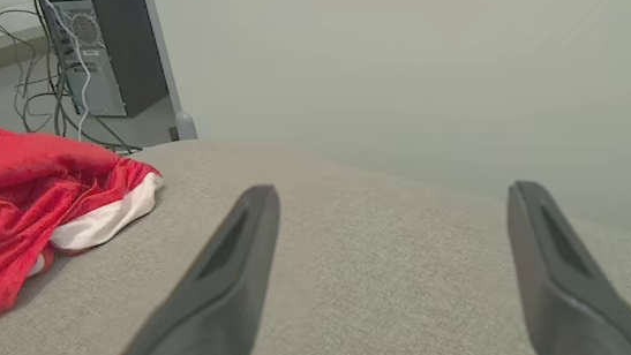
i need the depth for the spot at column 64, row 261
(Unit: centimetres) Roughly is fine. 45
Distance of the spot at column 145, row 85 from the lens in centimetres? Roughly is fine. 177
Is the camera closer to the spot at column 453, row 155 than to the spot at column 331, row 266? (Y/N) N
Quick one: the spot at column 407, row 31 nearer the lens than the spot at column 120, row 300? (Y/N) N
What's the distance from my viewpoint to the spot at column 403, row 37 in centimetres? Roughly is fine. 72
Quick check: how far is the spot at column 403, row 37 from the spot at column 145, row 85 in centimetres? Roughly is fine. 122
